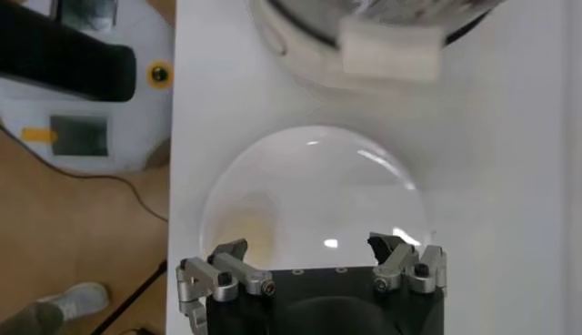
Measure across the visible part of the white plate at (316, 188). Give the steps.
True size ≈ 29.2 cm
Opposite edges: (208, 200), (417, 193)
Apparent size = √((417 - 208)² + (200 - 193)²) = 209 px
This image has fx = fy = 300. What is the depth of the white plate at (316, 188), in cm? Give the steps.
Depth = focal length × true size / apparent size = 300 × 29.2 / 209 = 41.9 cm
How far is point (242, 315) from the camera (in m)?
0.14
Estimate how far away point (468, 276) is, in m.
0.45
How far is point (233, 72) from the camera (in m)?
0.42
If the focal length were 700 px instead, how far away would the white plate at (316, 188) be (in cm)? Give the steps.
Depth = focal length × true size / apparent size = 700 × 29.2 / 209 = 97.8 cm
